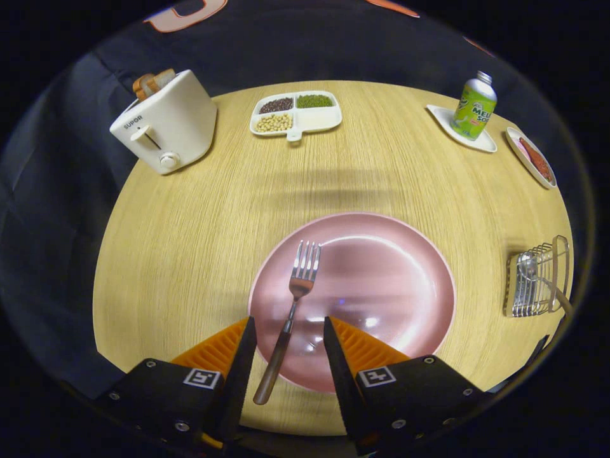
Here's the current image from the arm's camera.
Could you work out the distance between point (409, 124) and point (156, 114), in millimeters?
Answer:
415 millimeters
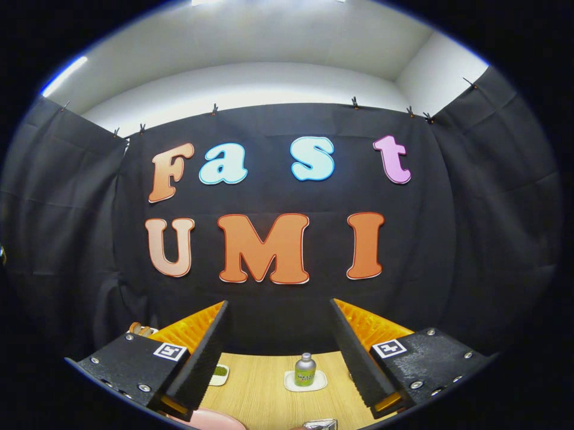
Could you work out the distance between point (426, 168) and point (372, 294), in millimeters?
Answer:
783 millimeters
